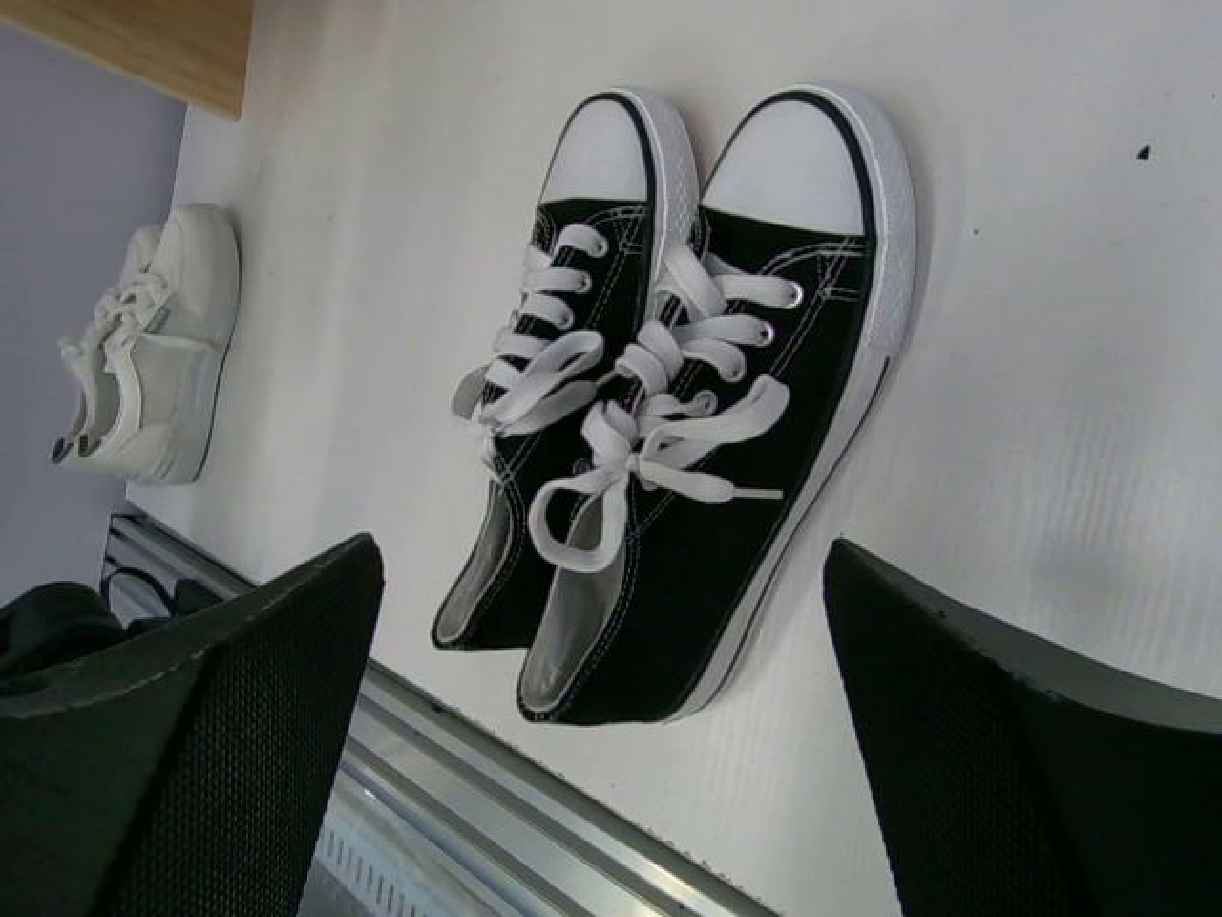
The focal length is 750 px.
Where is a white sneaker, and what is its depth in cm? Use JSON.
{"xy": [167, 344], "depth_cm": 60.3}
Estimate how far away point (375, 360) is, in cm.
48.7
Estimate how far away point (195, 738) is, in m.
0.086
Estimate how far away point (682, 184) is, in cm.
30.8
